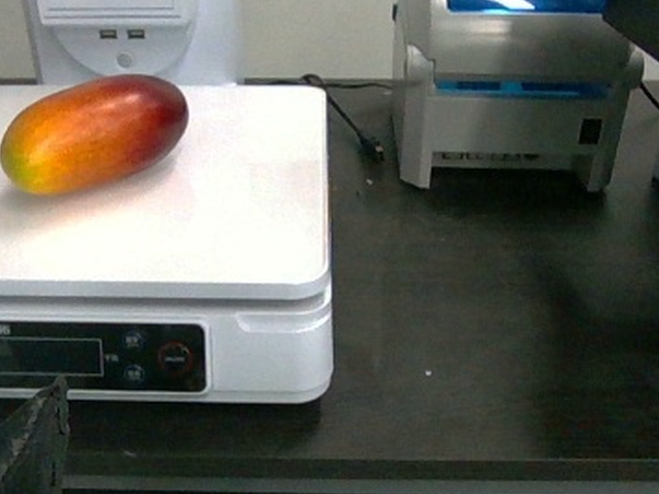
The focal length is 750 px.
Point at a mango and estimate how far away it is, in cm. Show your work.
Position in the image: (102, 130)
Opposite edges: (1, 162), (186, 104)
Apparent size = √((186 - 1)² + (162 - 104)²) = 194 px
True size ≈ 11.3 cm
Distance = focal length × true size / apparent size = 750 × 11.3 / 194 = 43.7 cm
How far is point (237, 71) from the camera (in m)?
0.70
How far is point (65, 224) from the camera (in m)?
0.41
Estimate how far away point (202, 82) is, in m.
0.69
